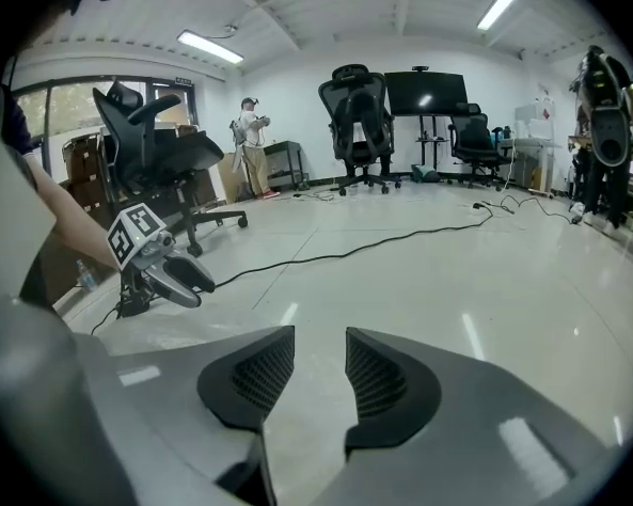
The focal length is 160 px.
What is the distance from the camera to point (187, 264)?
0.804ft

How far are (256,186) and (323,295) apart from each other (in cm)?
260.6

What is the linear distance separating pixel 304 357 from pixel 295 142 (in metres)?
3.191

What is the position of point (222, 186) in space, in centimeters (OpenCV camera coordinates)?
(-178.0, -126.1, 268.5)

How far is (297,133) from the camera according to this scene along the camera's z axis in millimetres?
2653

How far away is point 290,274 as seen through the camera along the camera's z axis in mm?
414

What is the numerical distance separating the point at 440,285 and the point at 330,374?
27.5 cm

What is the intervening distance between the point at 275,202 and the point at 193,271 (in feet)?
5.244

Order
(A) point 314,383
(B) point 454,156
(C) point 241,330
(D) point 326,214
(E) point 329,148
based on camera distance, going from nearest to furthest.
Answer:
(A) point 314,383, (C) point 241,330, (D) point 326,214, (B) point 454,156, (E) point 329,148

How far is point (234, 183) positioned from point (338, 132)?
2431 millimetres

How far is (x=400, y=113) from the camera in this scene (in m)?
1.734

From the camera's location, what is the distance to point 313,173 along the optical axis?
2.978m

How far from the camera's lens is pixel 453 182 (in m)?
1.805

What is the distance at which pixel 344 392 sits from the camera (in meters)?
0.160

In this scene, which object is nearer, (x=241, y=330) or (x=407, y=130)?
(x=241, y=330)

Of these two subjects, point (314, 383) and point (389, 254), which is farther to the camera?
point (389, 254)

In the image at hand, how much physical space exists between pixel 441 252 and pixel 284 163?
2.986 metres

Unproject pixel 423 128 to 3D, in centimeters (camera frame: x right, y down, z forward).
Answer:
(163.1, -192.6, 182.6)

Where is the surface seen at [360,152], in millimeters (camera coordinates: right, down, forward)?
(377, -880, 1240)

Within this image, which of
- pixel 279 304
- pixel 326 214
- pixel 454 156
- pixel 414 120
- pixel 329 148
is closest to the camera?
pixel 279 304

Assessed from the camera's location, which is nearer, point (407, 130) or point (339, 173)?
point (407, 130)

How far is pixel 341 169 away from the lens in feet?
9.127

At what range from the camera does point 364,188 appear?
1733 mm
